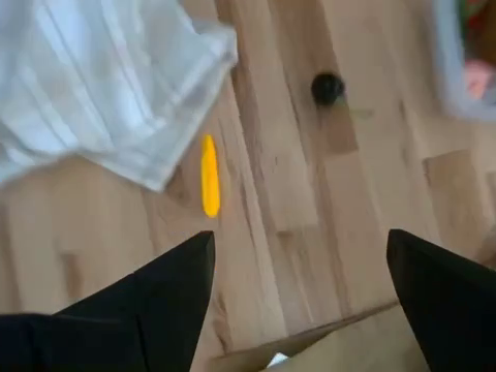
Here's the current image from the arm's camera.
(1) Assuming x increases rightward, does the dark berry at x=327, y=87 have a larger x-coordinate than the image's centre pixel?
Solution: yes
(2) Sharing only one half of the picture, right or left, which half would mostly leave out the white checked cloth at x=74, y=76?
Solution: right
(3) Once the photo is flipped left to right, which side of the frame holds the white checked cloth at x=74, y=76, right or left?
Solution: right
